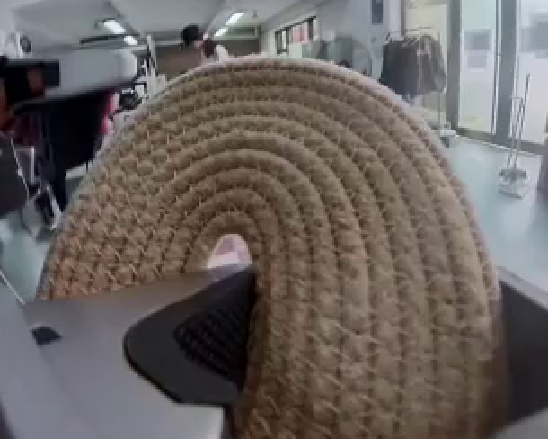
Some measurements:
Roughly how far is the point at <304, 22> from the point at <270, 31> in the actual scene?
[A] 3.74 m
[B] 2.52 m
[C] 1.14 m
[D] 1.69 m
[D]
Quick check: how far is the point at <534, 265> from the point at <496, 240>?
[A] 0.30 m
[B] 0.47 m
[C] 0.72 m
[A]
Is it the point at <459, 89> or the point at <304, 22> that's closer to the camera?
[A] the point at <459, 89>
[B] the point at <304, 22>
[A]
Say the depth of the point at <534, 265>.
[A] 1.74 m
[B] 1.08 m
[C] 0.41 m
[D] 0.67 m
[B]
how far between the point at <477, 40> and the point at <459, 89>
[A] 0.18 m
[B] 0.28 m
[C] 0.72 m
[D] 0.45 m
[C]
